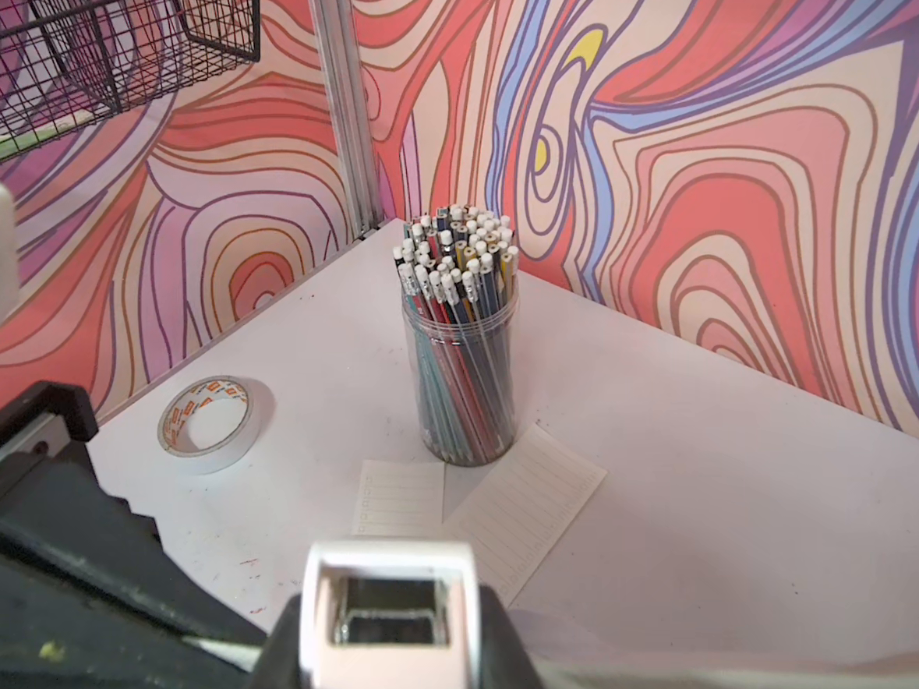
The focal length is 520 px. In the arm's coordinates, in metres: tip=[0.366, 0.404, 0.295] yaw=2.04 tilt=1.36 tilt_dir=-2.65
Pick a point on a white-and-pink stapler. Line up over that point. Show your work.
White-and-pink stapler: at (390, 631)
Where the gripper would land: (399, 618)
Gap right in the image ~ -0.001 m
Gap up in the image ~ -0.005 m
Image right, in the arm's axes = (cos(yaw), sin(yaw)) = (cos(2.04), sin(2.04)) = (-0.452, 0.892)
Image up, in the arm's axes = (-sin(yaw), cos(yaw)) = (-0.892, -0.452)
Move = gap right * image right + gap up * image up = -0.001 * (-0.452, 0.892) + (-0.005) * (-0.892, -0.452) = (0.005, 0.001) m
Goal = tip + move = (0.366, 0.404) + (0.005, 0.001) = (0.371, 0.405) m
Length of the move = sqrt(0.005**2 + 0.001**2) = 0.005 m
Lined up to begin with (within 0.02 m)? 0.005 < 0.02, so yes
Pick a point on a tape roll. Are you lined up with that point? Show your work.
Tape roll: at (207, 421)
Where the gripper would land: (399, 618)
Gap right in the image ~ -0.214 m
Gap up in the image ~ 0.288 m
Image right, in the arm's axes = (cos(yaw), sin(yaw)) = (cos(2.04), sin(2.04)) = (-0.452, 0.892)
Image up, in the arm's axes = (-sin(yaw), cos(yaw)) = (-0.892, -0.452)
Move = gap right * image right + gap up * image up = -0.214 * (-0.452, 0.892) + 0.288 * (-0.892, -0.452) = (-0.160, -0.321) m
Goal = tip + move = (0.366, 0.404) + (-0.160, -0.321) = (0.206, 0.083) m
Length of the move = sqrt((-0.160)**2 + (-0.321)**2) = 0.359 m
Lined up (within 0.02 m)? 0.359 >= 0.02, so no
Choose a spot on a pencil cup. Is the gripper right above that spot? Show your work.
Pencil cup: at (462, 347)
Where the gripper would land: (399, 618)
Gap right in the image ~ 0.026 m
Gap up in the image ~ 0.227 m
Image right, in the arm's axes = (cos(yaw), sin(yaw)) = (cos(2.04), sin(2.04)) = (-0.452, 0.892)
Image up, in the arm's axes = (-sin(yaw), cos(yaw)) = (-0.892, -0.452)
Move = gap right * image right + gap up * image up = 0.026 * (-0.452, 0.892) + 0.227 * (-0.892, -0.452) = (-0.214, -0.079) m
Goal = tip + move = (0.366, 0.404) + (-0.214, -0.079) = (0.152, 0.325) m
Length of the move = sqrt((-0.214)**2 + (-0.079)**2) = 0.228 m
Lined up (within 0.02 m)? 0.228 >= 0.02, so no
